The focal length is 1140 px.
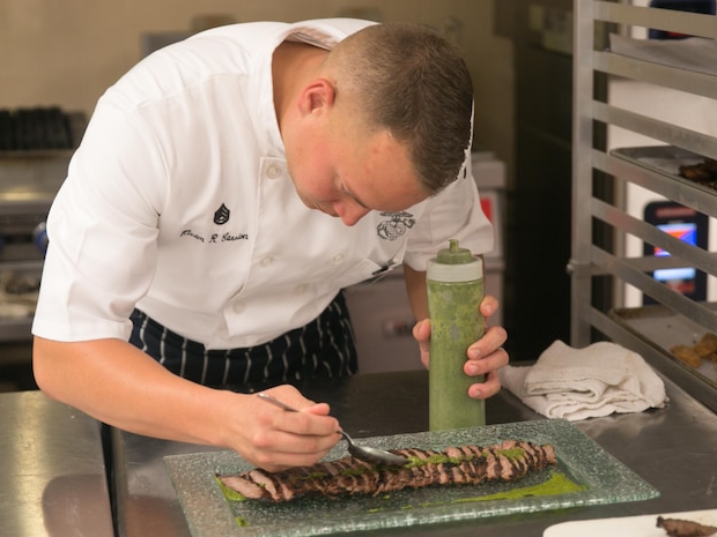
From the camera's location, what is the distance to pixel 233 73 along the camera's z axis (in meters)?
1.64

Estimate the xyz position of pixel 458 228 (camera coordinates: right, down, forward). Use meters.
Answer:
(0.17, -0.07, 1.92)

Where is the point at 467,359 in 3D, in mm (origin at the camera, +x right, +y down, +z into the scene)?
(146, 122, 1522)

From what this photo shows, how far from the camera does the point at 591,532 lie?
4.08ft

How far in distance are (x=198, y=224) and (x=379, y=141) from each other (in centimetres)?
40

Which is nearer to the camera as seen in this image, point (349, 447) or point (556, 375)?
point (349, 447)

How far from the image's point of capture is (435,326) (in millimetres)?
1519

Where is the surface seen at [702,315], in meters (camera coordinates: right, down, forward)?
(0.50, 0.07, 1.64)

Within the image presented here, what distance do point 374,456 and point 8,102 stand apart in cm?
221

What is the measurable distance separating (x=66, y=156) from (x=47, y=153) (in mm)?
46

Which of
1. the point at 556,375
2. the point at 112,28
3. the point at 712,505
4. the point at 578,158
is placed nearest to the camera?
the point at 712,505

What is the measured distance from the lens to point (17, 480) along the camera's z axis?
1457 mm

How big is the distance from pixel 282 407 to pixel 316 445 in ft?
0.21

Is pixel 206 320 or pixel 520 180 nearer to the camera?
pixel 206 320

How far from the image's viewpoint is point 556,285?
3298 millimetres

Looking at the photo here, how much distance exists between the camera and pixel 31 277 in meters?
2.84

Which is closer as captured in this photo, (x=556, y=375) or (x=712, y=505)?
(x=712, y=505)

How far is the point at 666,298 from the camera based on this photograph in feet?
5.76

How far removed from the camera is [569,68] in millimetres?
2998

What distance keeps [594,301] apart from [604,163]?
1081mm

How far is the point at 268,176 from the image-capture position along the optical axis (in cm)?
165

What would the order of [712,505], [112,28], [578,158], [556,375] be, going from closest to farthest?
[712,505] < [556,375] < [578,158] < [112,28]

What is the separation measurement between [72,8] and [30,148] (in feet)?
1.76
